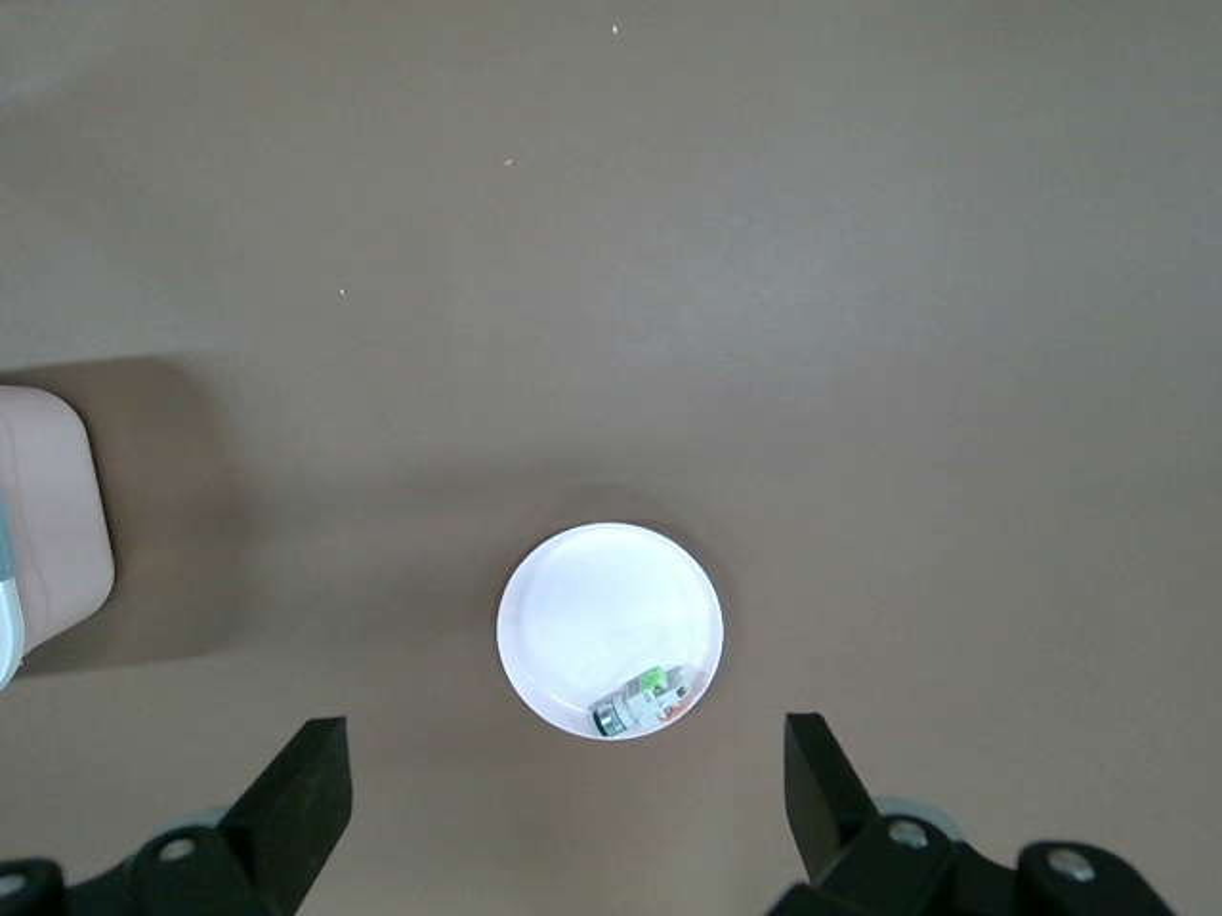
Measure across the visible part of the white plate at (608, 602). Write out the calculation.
Actual span ≈ 18.2 cm
Edge pixels: (511, 582), (709, 681)
Apparent span = √((709 - 511)² + (681 - 582)²) = 221 px
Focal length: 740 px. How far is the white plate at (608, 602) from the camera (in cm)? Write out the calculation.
Distance = focal length · actual span / apparent span = 740 · 18.2 / 221 = 60.9 cm
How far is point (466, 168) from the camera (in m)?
0.576
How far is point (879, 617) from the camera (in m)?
0.613
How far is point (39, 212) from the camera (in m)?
0.588
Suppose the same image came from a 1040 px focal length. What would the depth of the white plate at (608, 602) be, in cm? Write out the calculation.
Distance = focal length · actual span / apparent span = 1040 · 18.2 / 221 = 85.6 cm
